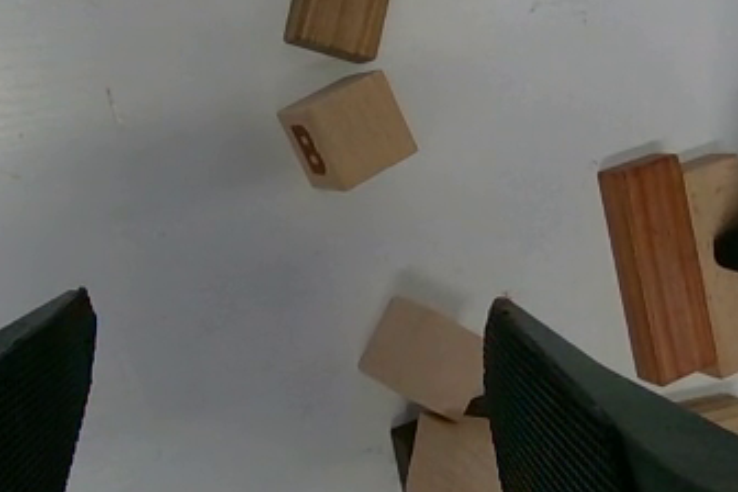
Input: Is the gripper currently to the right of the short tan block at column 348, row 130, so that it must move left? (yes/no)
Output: no
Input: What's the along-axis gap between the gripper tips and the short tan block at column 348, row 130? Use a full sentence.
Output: Along the gripper's pointing direction, the short tan block at column 348, row 130 lies ahead of the fingertips by 11.0 cm.
